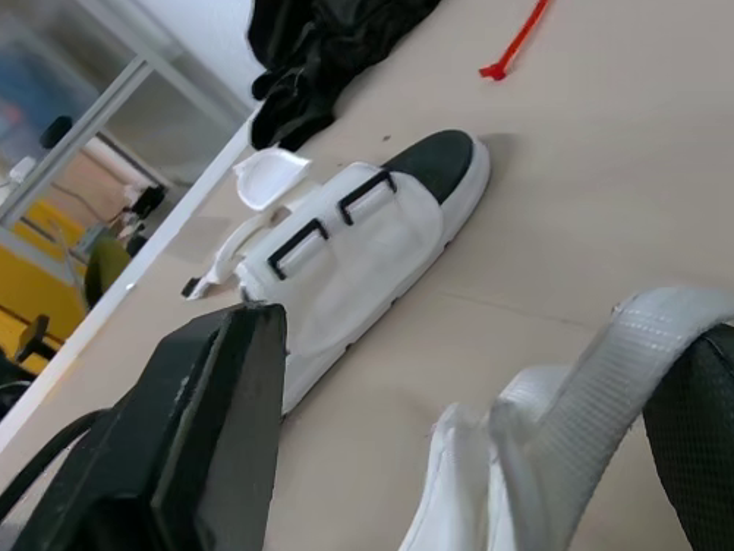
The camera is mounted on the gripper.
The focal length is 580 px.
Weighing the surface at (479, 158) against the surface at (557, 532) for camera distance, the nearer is the surface at (557, 532).
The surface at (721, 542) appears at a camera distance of 7 centimeters.
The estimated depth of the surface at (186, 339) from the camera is 8 centimeters.
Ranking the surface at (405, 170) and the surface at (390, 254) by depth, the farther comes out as the surface at (405, 170).
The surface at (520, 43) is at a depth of 43 centimeters.
